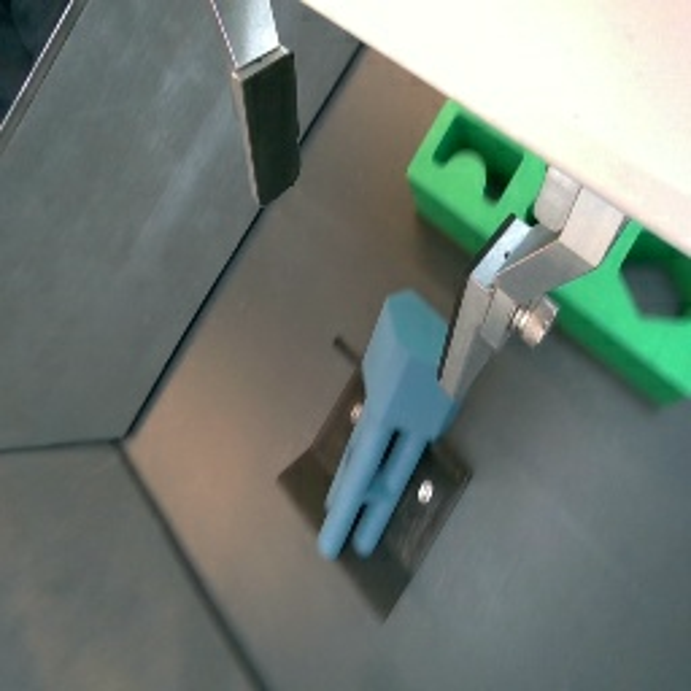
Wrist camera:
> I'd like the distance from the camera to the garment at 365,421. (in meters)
No garment visible.
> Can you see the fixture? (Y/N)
Y.
